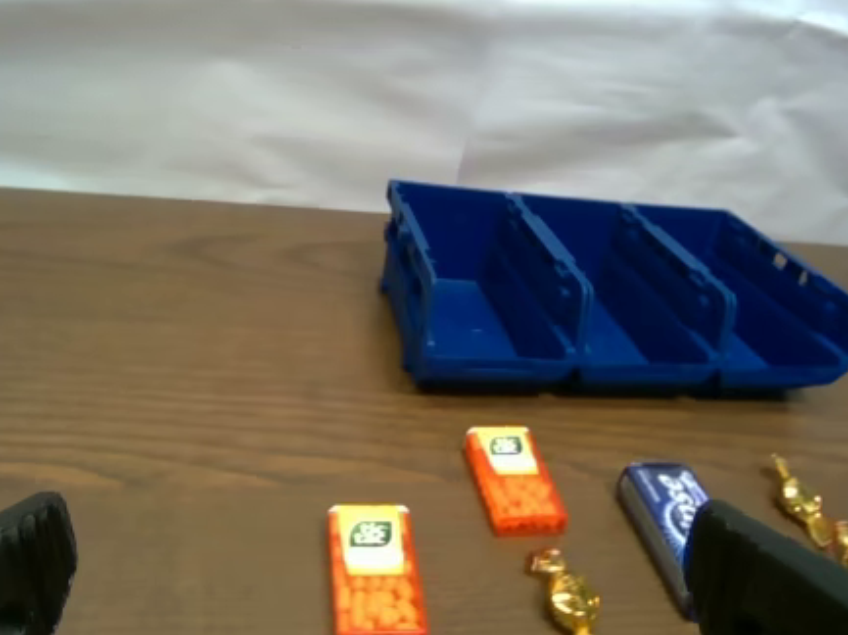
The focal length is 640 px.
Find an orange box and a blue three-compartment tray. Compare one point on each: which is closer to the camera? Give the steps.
Orange box: at (508, 467), depth ≈ 33.8 cm
Blue three-compartment tray: at (557, 293), depth ≈ 40.4 cm
Compare the depths: 33.8 < 40.4
Closer to the camera: orange box
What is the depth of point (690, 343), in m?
0.423
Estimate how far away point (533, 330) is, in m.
0.424
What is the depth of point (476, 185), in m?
0.637
